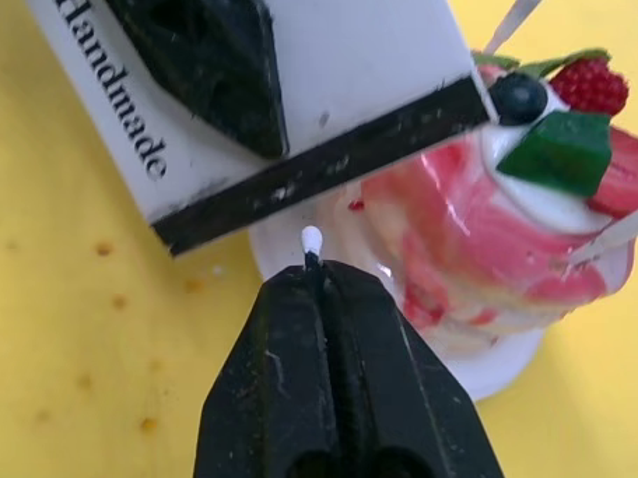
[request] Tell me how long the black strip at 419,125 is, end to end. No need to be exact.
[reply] 8 centimeters
